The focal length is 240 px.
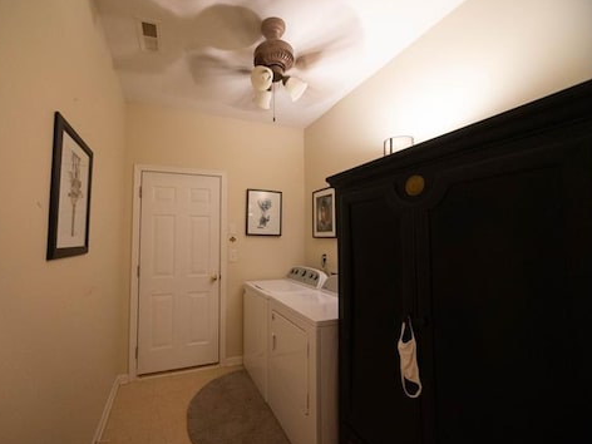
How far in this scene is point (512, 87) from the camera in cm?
136

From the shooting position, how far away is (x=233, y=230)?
2615 millimetres

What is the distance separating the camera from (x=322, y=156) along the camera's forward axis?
271 centimetres

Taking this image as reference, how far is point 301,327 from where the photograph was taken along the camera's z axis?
1.50m

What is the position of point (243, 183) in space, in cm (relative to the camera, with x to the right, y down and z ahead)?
(-63, -43, 269)

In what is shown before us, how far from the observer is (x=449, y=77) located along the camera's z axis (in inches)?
63.8

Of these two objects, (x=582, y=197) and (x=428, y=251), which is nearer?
(x=582, y=197)

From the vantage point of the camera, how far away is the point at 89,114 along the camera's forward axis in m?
1.26

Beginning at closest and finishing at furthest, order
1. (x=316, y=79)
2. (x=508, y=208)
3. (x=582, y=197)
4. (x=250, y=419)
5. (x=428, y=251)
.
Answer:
(x=582, y=197)
(x=508, y=208)
(x=428, y=251)
(x=250, y=419)
(x=316, y=79)

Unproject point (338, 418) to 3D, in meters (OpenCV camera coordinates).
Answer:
(0.21, 1.09, 1.39)

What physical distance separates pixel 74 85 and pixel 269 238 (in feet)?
6.84

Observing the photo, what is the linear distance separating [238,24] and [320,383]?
2.18 meters

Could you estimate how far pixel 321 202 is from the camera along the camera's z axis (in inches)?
104

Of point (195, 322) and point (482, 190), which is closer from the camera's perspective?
point (482, 190)

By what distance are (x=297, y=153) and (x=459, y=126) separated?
69.1 inches

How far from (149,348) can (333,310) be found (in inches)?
73.9

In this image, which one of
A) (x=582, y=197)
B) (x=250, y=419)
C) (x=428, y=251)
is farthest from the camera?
(x=250, y=419)

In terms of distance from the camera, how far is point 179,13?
1.38 metres

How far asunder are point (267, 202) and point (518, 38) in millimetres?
2115

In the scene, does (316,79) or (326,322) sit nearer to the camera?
(326,322)

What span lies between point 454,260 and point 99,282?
80.2 inches

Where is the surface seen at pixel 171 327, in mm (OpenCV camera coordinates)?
(-1292, 1073, 2286)

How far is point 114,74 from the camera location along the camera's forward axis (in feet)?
5.79
